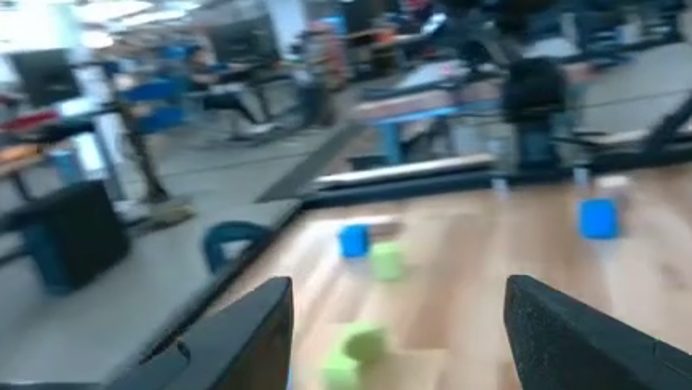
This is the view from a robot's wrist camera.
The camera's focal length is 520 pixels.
From the viewpoint of this photo, the spot at pixel (242, 206) is 13.9 feet away.
The real-world distance between the spot at pixel (130, 318) and the spot at pixel (326, 186) is approximately 7.6 feet.
The camera is separated from the spot at pixel (421, 310) by 1.6 feet.
From the viewpoint of this photo, the spot at pixel (130, 318) is 9.2 feet away.
Measured from the camera, the spot at pixel (326, 186) is 2.9 feet away.
